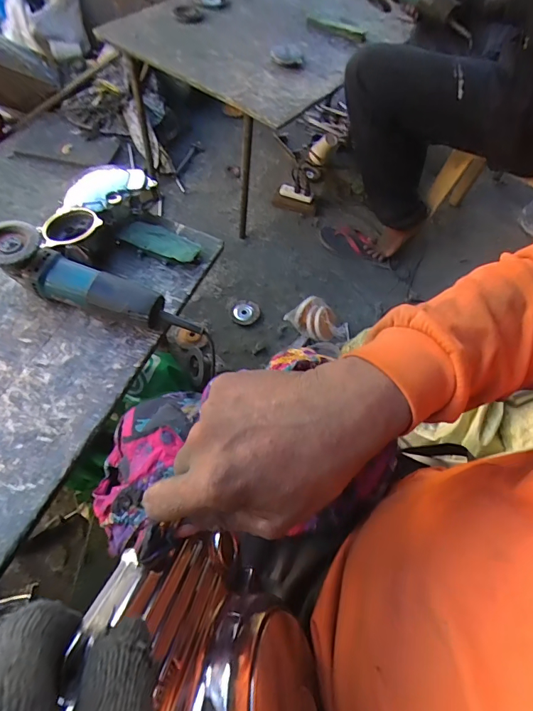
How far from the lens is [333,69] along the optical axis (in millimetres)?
1262

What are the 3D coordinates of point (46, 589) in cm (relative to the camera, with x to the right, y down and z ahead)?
(-42.3, 44.9, 79.5)

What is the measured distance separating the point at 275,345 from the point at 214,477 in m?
0.95

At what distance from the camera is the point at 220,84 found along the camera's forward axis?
106.4 cm

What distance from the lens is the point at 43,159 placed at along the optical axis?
154.1 centimetres

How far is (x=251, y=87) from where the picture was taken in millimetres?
1107

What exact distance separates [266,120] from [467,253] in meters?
0.88

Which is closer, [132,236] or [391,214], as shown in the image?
[132,236]

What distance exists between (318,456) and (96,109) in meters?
1.93

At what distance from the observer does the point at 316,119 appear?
198.0cm

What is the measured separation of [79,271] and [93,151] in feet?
4.01

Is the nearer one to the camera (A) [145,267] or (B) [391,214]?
(A) [145,267]

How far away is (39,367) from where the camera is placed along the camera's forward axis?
0.62 m

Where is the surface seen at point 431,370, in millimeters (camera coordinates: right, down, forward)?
(98, 9, 247)

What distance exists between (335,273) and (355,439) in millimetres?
1150

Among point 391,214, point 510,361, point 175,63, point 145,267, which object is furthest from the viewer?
point 391,214

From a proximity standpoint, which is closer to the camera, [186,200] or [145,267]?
[145,267]

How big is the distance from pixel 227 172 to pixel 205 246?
40.45 inches

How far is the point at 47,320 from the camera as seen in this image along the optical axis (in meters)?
0.67

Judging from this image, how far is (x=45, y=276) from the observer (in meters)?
0.64

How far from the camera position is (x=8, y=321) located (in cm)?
66.2

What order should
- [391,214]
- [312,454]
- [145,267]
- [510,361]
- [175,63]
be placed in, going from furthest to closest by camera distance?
[391,214], [175,63], [145,267], [510,361], [312,454]

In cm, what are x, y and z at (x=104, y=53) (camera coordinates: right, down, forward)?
(-67.5, -126.0, 172.7)
